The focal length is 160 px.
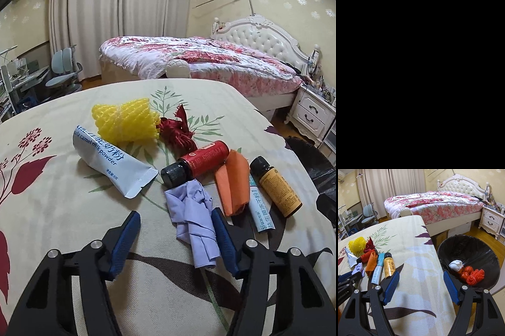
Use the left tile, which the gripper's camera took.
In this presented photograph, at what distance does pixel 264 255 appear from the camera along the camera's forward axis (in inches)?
2.31

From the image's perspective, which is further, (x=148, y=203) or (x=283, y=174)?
(x=283, y=174)

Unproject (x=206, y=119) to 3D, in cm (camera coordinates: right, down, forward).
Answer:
(5.7, -7.2, 22.4)

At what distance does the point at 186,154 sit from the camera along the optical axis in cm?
14.4

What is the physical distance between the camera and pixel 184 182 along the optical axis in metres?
0.14

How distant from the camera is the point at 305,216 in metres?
0.12

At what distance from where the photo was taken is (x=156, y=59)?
0.55m

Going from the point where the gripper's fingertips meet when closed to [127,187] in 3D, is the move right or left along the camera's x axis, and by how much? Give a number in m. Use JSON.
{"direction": "left", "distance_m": 0.039}

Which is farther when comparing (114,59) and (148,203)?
(114,59)

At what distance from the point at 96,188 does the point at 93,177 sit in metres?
0.01

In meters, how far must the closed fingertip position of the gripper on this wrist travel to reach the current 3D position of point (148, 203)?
0.02

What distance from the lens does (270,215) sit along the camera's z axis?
0.13m

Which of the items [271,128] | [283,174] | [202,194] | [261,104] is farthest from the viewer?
[261,104]

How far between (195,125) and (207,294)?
197 millimetres

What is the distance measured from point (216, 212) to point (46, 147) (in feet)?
0.78

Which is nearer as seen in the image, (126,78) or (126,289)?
(126,289)

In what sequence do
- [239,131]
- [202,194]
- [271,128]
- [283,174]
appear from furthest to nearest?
[271,128] > [239,131] > [283,174] > [202,194]

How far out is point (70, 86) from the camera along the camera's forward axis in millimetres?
1862

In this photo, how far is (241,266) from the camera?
59 mm

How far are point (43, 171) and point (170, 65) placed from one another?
1.756ft

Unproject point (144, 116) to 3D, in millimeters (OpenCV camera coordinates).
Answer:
(-24, -51, 152)

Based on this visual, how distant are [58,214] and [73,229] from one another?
2.6cm

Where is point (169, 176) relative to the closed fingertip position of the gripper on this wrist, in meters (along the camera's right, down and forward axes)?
(-0.003, -0.032, 0.001)

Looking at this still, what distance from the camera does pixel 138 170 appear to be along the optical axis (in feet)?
0.48

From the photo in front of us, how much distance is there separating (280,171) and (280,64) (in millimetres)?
1768

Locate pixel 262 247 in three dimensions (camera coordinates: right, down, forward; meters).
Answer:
(0.050, 0.041, 0.065)

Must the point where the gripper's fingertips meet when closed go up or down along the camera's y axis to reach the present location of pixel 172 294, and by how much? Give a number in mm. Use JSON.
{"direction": "down", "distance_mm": 48}
